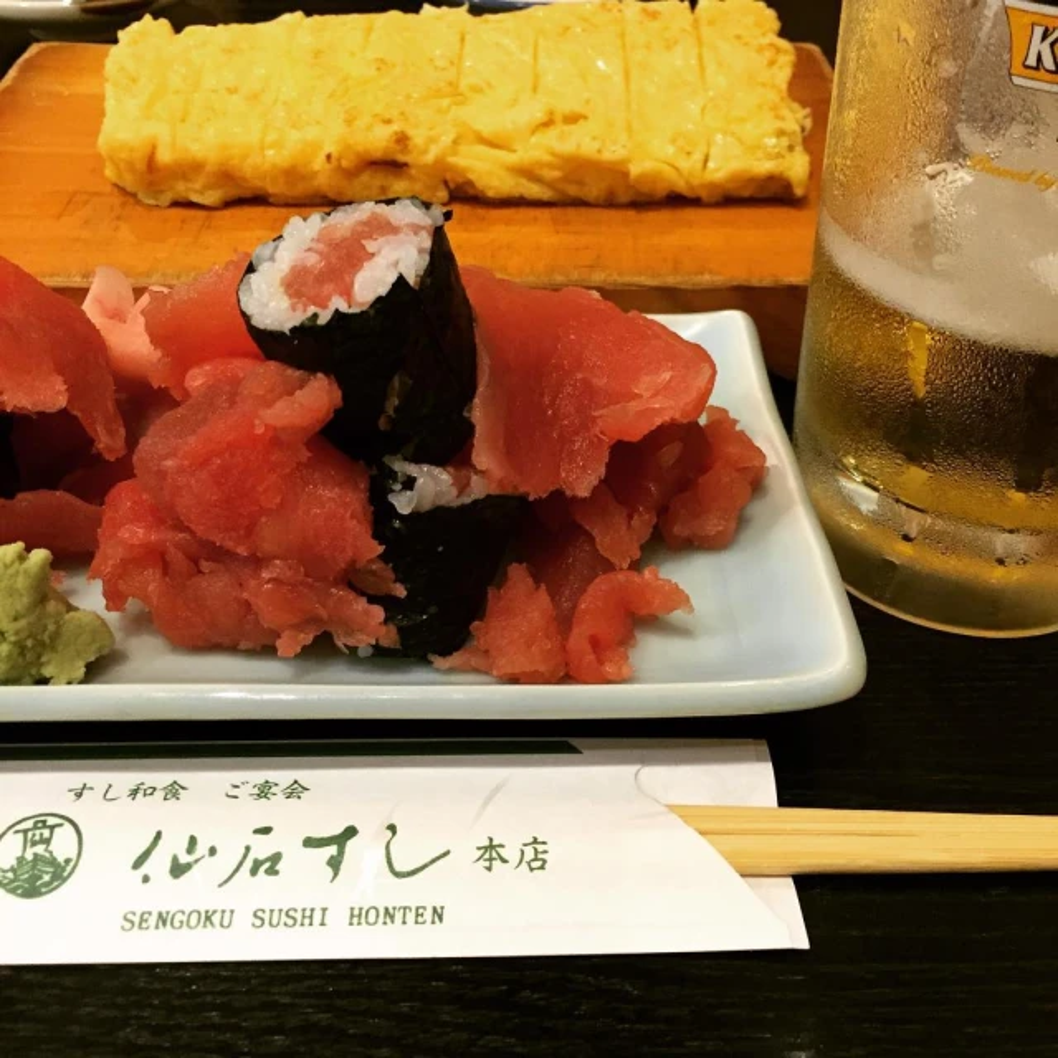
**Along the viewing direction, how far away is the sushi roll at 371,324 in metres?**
0.300

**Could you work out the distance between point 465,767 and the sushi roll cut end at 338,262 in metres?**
0.098

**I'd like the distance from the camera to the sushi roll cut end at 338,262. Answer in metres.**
0.307

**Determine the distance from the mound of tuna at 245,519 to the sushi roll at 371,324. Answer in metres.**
0.047

